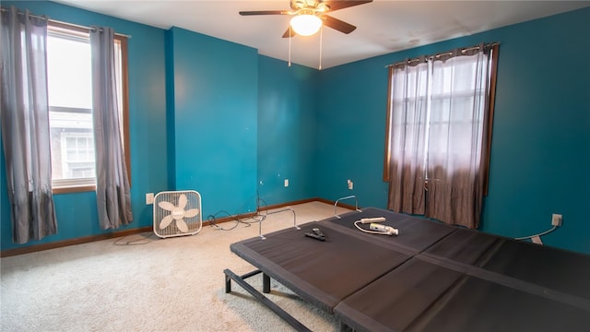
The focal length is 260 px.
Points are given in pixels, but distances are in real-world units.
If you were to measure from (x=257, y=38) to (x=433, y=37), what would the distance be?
223 cm

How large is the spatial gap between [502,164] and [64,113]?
4835 millimetres

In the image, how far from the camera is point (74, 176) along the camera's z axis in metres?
2.83

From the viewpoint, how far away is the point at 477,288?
57.4 inches

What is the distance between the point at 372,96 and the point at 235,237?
2.94 m

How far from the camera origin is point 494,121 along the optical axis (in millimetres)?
3020

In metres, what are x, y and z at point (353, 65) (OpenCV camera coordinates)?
(0.98, -1.68, 4.38)

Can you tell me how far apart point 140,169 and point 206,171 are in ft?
2.49

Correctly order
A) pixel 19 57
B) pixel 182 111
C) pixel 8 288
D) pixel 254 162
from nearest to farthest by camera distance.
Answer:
pixel 8 288, pixel 19 57, pixel 182 111, pixel 254 162

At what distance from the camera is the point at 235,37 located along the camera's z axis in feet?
11.1

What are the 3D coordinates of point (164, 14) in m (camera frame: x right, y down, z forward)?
(-1.39, -1.62, 2.80)

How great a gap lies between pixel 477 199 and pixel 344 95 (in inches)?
100.0

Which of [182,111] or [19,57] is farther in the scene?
[182,111]

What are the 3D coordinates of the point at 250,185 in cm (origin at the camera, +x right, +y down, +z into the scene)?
(-68, 30, 396)

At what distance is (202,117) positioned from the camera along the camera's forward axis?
340 cm

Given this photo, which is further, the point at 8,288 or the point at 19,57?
the point at 19,57

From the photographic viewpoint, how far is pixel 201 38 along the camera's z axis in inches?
130

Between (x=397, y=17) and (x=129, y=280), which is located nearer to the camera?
(x=129, y=280)

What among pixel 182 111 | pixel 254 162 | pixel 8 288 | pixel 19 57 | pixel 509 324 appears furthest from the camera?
pixel 254 162

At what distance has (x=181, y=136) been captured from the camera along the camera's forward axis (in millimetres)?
3248

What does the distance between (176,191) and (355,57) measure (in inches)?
130

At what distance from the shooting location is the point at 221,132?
11.8 ft

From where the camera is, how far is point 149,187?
326cm
